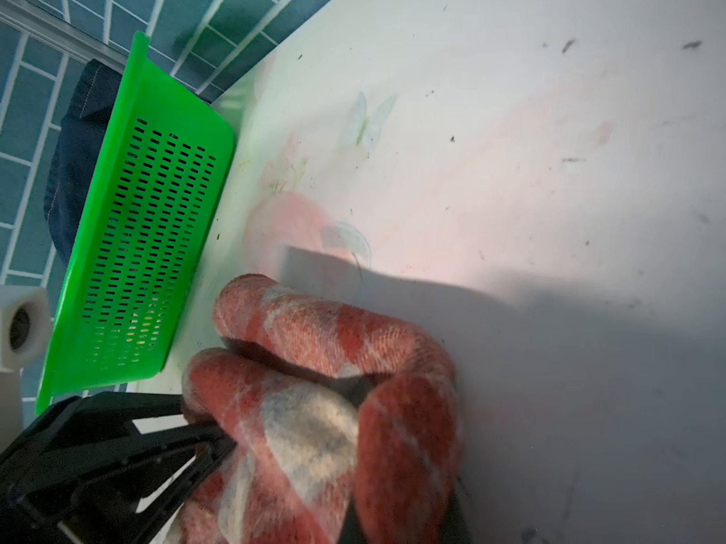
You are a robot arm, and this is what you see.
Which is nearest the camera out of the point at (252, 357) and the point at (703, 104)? the point at (703, 104)
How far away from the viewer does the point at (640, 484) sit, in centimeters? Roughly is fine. roughly 6 cm
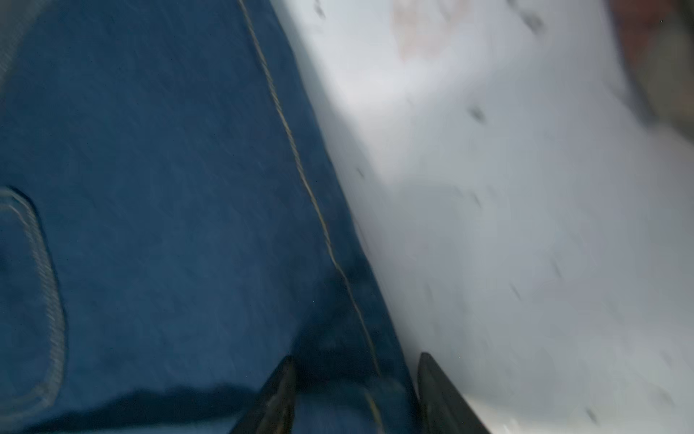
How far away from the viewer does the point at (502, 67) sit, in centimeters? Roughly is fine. roughly 9 cm
